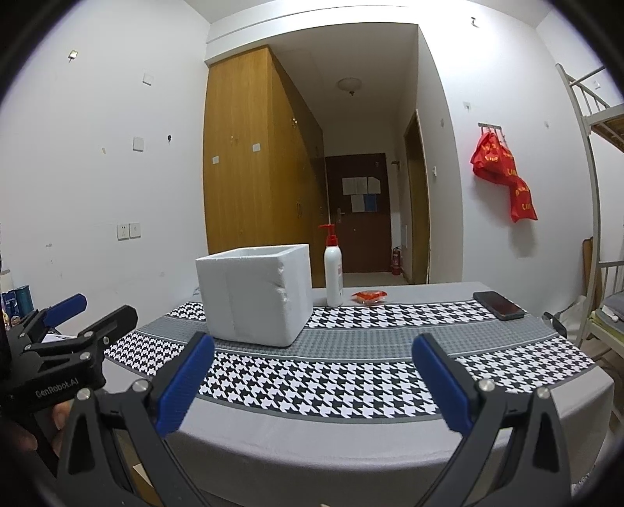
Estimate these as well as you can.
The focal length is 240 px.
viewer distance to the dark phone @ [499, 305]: 41.9 centimeters
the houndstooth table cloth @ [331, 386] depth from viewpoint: 28.7 centimeters
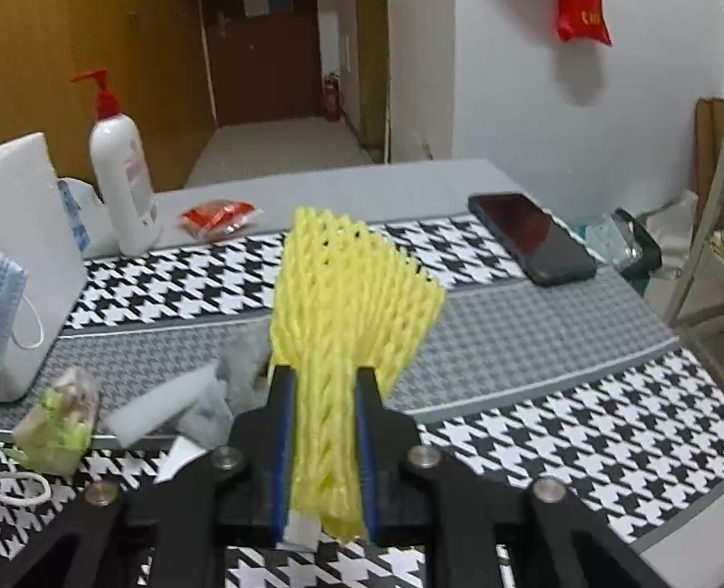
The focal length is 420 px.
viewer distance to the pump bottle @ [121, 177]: 33.7 centimeters
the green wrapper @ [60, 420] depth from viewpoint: 19.3 centimeters
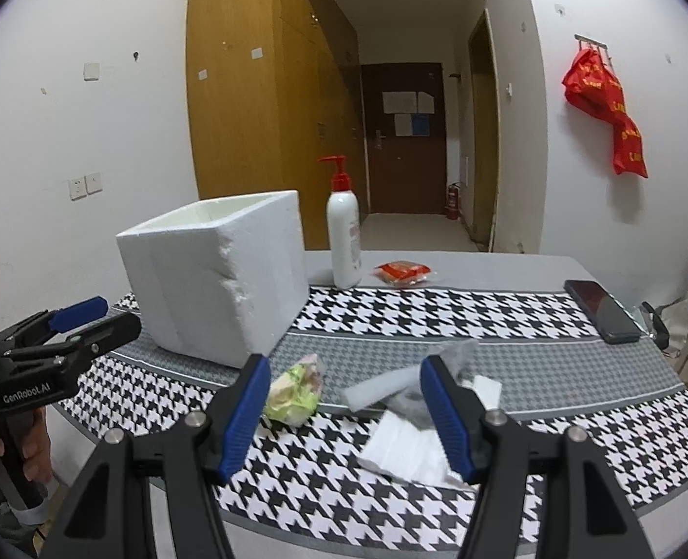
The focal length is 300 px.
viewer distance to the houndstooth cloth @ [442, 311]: 38.6 centimeters
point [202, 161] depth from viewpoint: 151.0 centimeters
